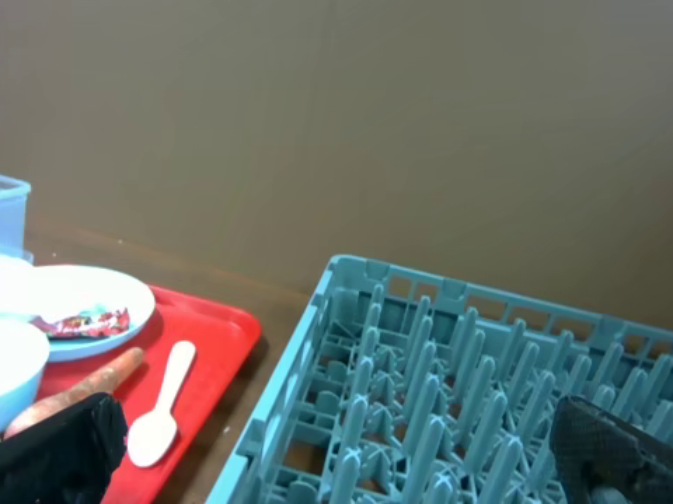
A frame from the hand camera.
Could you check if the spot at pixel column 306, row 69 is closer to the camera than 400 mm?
nope
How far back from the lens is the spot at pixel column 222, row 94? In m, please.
Looks like 0.600 m.
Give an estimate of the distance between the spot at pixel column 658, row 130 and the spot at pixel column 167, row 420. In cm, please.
Around 58.6 cm, point to point.
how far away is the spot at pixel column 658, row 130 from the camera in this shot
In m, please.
Around 0.508 m.
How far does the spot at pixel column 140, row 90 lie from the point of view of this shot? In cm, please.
Estimated at 62.1 cm.
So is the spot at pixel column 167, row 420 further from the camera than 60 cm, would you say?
nope
